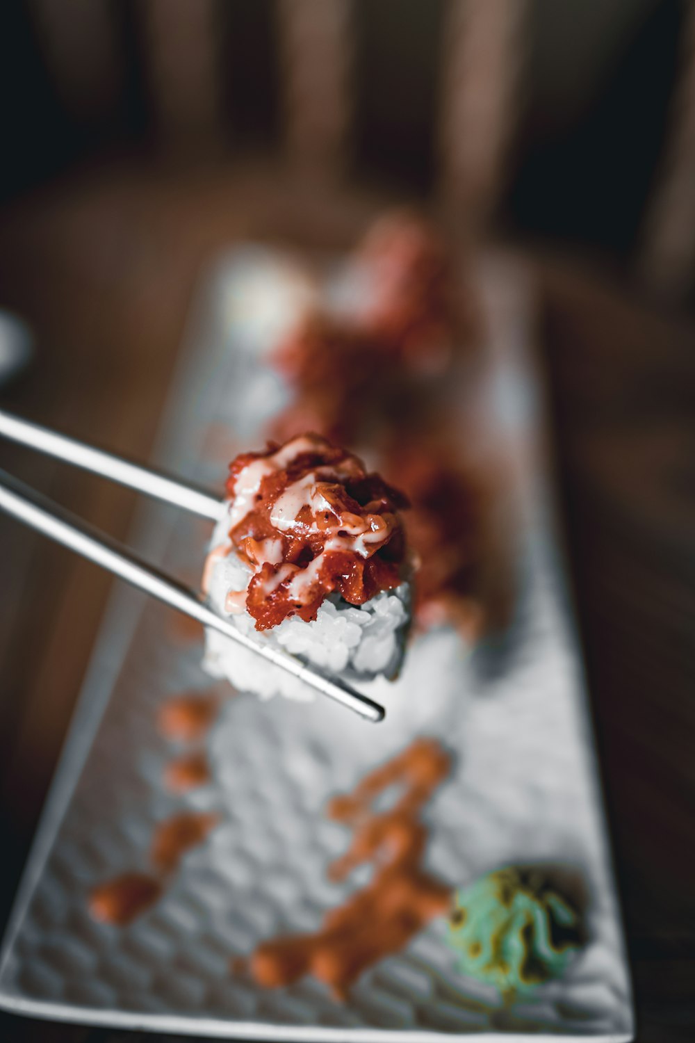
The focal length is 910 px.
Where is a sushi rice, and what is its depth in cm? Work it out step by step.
Pixel: (312, 640)
Edge pixels: (208, 631), (403, 646)
Span in the image = sqrt((403 - 208)**2 + (646 - 631)**2) = 196 px
Physical span ~ 4.0 cm
Depth = focal length * physical span / span in the image = 910 * 4.0 / 196 = 18.6 cm
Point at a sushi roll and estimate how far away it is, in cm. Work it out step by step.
Pixel: (308, 567)
Edge pixels: (308, 434), (308, 697)
Span in the image = 697 - 434 = 263 px
Physical span ~ 5.1 cm
Depth = focal length * physical span / span in the image = 910 * 5.1 / 263 = 17.6 cm
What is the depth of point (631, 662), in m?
0.250
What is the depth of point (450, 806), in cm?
22.0
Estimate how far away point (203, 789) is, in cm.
22.7
